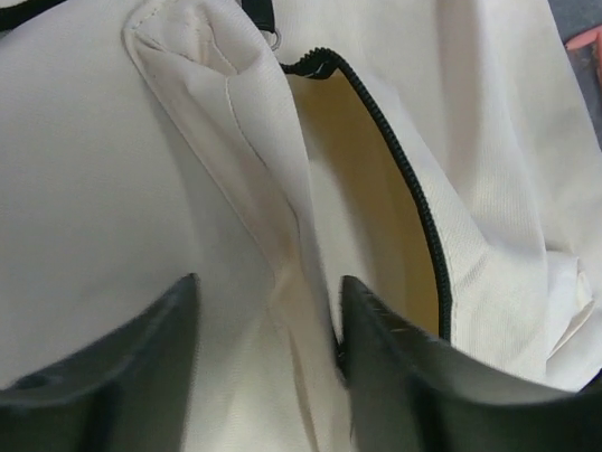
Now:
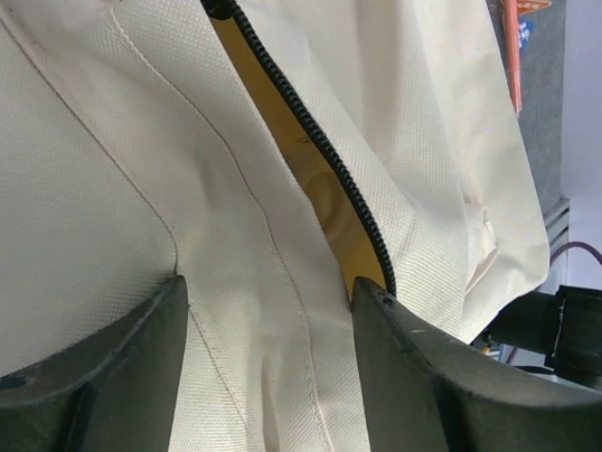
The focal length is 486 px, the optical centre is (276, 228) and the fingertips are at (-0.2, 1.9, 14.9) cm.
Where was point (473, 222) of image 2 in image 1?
[563, 270]
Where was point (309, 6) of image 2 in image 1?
[398, 67]
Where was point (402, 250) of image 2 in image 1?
[467, 279]
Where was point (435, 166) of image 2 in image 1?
[516, 206]
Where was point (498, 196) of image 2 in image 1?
[593, 246]
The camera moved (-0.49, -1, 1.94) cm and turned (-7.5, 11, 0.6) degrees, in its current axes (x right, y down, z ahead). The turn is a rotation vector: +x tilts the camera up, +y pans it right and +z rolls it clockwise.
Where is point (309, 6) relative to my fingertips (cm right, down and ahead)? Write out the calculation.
Match in image 1: (398, 67)
Lens distortion: small
Corrected for the turn = (398, 67) rotated by (7.5, -11, -0.6) degrees = (304, -2)
Parallax in y = -2 − 6 = -8 px, too small to triangulate
Estimated depth ≈ 16.5 cm
Right of the camera = (x − centre x) × depth ÷ focal length = (309 − 276) × 16.5 ÷ 486 = 1.1 cm
Down from the camera = (y − centre y) × depth ÷ focal length = (6 − 228) × 16.5 ÷ 486 = -7.5 cm
Offset = (right, down, depth) − fingertips = (1.1, -7.5, 16.5) − (-0.2, 1.9, 14.9) = (1.3, -9.4, 1.6) cm
Between the fingers? no
